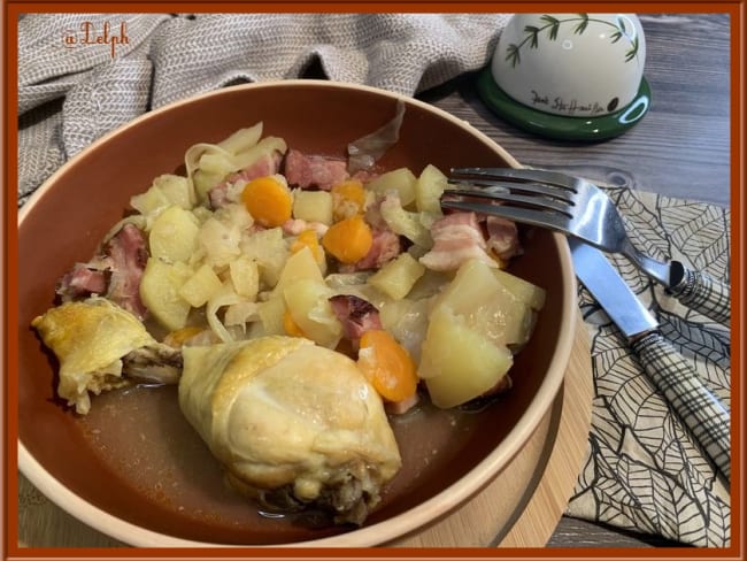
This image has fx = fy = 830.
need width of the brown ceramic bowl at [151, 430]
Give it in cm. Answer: 21.3 centimetres.
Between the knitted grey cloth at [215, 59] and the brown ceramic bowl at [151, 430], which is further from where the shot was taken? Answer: The knitted grey cloth.
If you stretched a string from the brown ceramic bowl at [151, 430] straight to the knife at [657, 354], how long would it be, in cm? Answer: 20.5 centimetres.
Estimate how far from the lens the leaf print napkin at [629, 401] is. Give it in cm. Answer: 33.3 centimetres.
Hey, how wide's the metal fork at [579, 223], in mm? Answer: 22 millimetres.
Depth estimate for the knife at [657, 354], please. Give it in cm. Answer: 34.1 centimetres.
